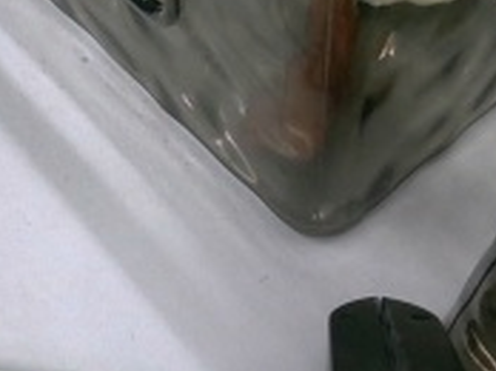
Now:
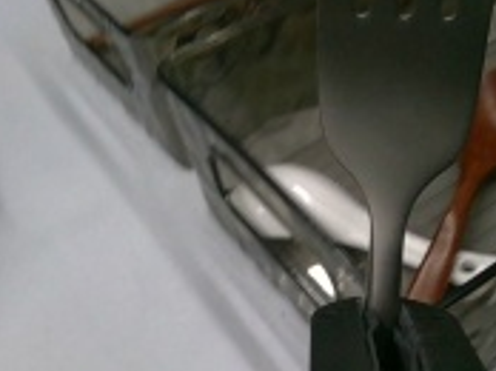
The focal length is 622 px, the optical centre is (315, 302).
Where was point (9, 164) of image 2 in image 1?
out of view
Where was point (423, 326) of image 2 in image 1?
on the gripper
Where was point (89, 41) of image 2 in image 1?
out of view
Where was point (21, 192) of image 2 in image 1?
out of view
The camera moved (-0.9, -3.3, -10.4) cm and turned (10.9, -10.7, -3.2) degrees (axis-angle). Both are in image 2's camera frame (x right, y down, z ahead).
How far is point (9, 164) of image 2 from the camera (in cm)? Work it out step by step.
In image 1: out of view, so can't triangulate
Depth: about 33.7 cm
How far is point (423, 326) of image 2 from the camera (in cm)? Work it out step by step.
In image 1: it moves with the camera, so can't triangulate
Depth: about 9.3 cm
